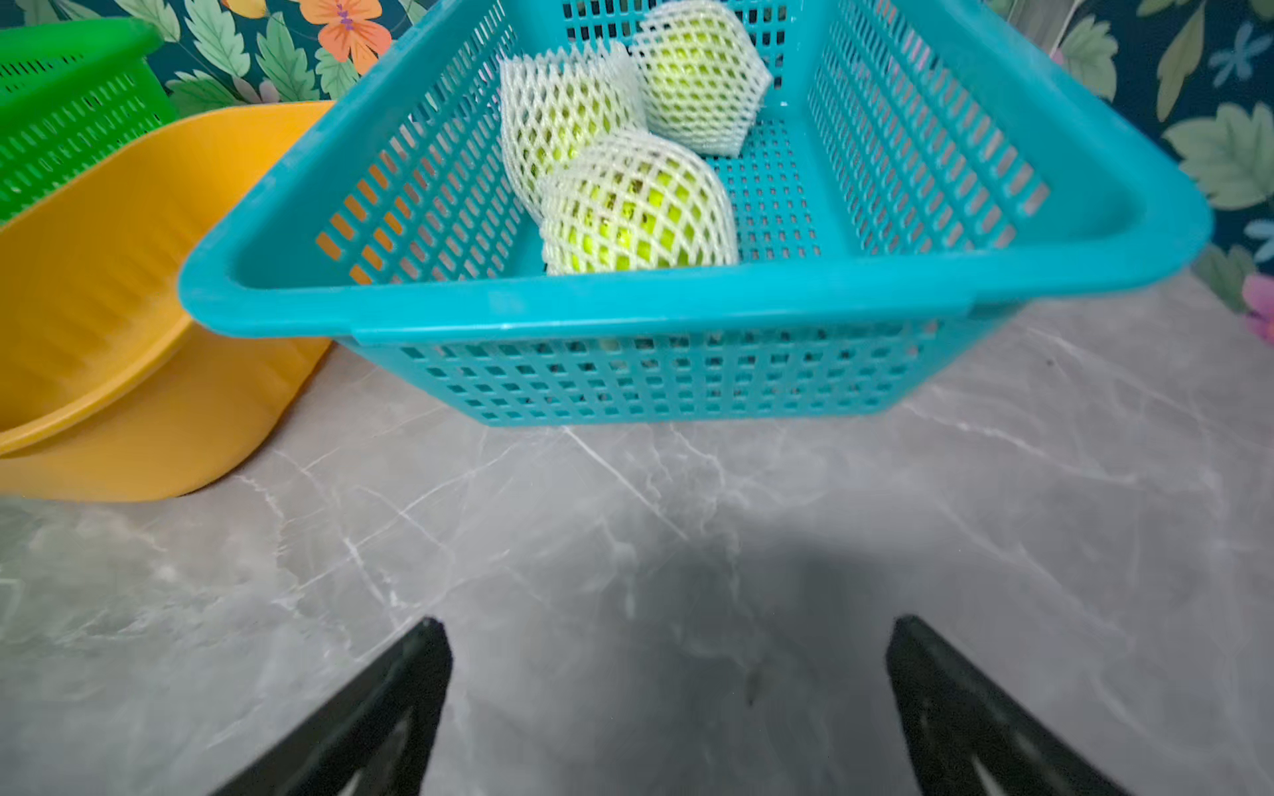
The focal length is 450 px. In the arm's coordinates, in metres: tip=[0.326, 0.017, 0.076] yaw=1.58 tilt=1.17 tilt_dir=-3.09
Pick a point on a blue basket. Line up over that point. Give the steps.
Blue basket: pixel (621, 304)
Spot straight below the gripper: (678, 694)
Offset right in the picture ≈ -0.005 m
Offset up in the picture ≈ 0.057 m
Picture right, in the arm's axes = (cos(yaw), sin(yaw)) = (cos(1.58), sin(1.58)) = (-0.009, 1.000)
Picture up, in the arm's axes = (-sin(yaw), cos(yaw)) = (-1.000, -0.009)
Move = offset right × picture right + offset up × picture up = -0.005 × (-0.009, 1.000) + 0.057 × (-1.000, -0.009) = (-0.057, -0.006) m
New position = tip + move = (0.326, 0.017) + (-0.057, -0.006) = (0.269, 0.011) m
Distance to move = √((-0.057)² + (-0.006)²) = 0.057 m
Lined up already (within 0.02 m)? 0.057 ≥ 0.02, so no
